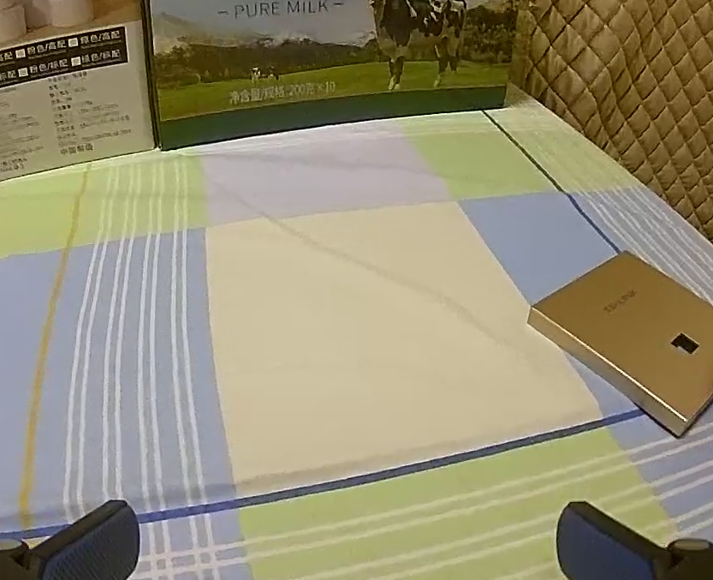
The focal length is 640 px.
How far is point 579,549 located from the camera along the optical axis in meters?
0.120

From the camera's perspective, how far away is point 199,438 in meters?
0.222

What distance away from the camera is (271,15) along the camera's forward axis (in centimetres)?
38.4

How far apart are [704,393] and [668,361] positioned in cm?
2.2

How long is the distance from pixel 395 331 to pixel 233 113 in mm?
218

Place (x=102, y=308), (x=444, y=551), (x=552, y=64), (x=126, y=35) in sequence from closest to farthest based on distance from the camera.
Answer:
(x=444, y=551), (x=102, y=308), (x=126, y=35), (x=552, y=64)

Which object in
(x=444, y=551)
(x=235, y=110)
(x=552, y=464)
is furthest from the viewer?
(x=235, y=110)

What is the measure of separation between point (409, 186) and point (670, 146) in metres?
0.449

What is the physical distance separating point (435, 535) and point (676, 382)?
0.125 metres

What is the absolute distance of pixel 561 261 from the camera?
323mm

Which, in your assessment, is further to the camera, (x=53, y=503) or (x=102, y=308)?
(x=102, y=308)

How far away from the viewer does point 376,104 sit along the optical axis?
453mm

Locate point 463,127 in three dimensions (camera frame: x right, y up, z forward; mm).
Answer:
(79, 122, 461)

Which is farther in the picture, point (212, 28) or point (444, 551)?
point (212, 28)

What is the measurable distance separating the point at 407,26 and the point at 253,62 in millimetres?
111

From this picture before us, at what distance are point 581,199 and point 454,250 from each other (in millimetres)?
114

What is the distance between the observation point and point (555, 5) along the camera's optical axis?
0.552 metres

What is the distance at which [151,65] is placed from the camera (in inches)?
14.76

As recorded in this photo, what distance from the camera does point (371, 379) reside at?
0.819 feet

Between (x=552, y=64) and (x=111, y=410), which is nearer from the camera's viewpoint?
(x=111, y=410)

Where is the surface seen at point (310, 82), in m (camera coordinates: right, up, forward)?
(-0.031, 0.142, 0.423)

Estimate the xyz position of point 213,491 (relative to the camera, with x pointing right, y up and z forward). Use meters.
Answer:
(-0.048, -0.067, 0.203)

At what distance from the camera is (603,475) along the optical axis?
214 mm
